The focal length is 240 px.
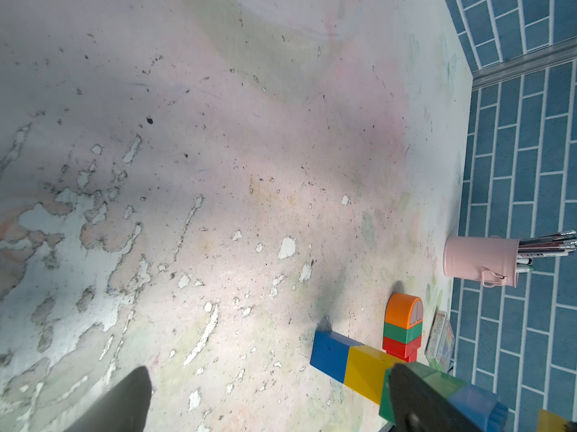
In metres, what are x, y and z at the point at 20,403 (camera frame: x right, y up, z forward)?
(-0.121, -0.079, 0.095)

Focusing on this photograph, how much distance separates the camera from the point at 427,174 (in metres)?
0.473

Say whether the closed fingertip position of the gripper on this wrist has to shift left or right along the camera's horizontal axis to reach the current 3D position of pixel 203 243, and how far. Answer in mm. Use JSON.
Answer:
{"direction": "left", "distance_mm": 50}

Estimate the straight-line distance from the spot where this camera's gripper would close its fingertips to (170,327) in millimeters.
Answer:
84

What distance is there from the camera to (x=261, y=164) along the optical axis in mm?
192

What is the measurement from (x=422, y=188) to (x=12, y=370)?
51.9cm

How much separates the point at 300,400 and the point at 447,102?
1.937 ft

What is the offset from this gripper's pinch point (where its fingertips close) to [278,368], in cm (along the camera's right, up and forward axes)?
(-0.2, -7.2, 11.7)

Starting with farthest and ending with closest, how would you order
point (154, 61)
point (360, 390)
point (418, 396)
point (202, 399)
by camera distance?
point (360, 390)
point (202, 399)
point (154, 61)
point (418, 396)

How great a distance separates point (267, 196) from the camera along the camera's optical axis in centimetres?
19.7

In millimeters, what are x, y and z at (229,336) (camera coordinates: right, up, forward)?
(-44, -84, 173)

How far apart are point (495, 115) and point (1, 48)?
37.17 inches

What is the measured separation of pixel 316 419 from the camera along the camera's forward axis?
25.1cm

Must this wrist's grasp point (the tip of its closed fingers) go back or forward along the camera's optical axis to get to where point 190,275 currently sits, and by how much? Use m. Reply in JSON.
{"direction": "forward", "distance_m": 0.060}

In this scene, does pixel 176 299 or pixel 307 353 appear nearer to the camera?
pixel 176 299

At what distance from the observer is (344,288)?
0.926 ft

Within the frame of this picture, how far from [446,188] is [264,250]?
0.533 metres

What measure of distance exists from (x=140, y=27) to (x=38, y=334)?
154mm

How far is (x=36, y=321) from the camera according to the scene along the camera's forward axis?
0.326ft

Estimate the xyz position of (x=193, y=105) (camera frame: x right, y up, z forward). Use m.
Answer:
(-0.061, 0.064, 0.152)

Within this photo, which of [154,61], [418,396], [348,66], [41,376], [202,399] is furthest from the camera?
[348,66]

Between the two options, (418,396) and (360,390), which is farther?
(360,390)

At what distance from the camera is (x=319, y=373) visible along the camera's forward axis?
0.251 meters

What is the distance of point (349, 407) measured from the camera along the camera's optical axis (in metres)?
0.299

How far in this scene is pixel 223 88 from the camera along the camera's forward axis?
0.550ft

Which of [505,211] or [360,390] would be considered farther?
[505,211]

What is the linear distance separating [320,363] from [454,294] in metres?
0.651
